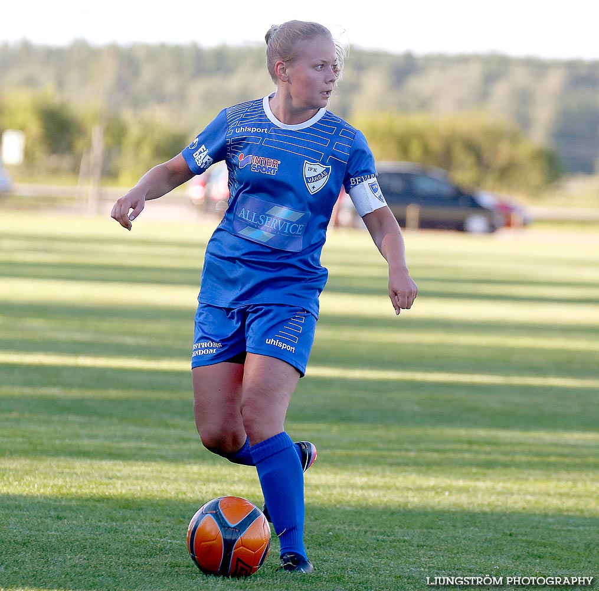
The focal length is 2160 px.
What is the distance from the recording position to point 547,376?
21.2 meters

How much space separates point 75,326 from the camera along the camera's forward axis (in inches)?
941

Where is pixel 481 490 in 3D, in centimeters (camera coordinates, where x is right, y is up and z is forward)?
(100, -107, 1185)

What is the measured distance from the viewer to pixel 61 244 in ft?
162

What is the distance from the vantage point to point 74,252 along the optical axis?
45.8 m

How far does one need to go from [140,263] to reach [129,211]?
34309mm

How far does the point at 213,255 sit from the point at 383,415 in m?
7.64

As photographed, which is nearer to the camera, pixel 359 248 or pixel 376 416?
pixel 376 416

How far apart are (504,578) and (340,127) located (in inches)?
74.7

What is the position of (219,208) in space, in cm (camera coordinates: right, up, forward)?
(-270, 293, 7269)

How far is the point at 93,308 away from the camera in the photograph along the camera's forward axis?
27.7 meters

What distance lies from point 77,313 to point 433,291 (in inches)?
471

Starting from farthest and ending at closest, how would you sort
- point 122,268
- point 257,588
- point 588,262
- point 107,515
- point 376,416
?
1. point 588,262
2. point 122,268
3. point 376,416
4. point 107,515
5. point 257,588

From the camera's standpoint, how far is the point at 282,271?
8391 mm

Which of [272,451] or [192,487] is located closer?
[272,451]

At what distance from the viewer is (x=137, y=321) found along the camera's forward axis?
25609 mm

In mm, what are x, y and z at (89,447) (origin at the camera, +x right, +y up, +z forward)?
(-1218, -881, 12508)

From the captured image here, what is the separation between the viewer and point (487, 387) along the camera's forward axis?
63.7 feet

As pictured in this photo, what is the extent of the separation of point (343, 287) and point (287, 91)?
28.7 meters

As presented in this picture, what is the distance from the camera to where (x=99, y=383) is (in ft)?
56.4

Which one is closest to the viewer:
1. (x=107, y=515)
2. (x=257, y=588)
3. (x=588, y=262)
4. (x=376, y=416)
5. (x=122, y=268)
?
(x=257, y=588)

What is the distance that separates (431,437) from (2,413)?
292 cm

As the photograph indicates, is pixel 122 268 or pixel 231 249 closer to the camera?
pixel 231 249
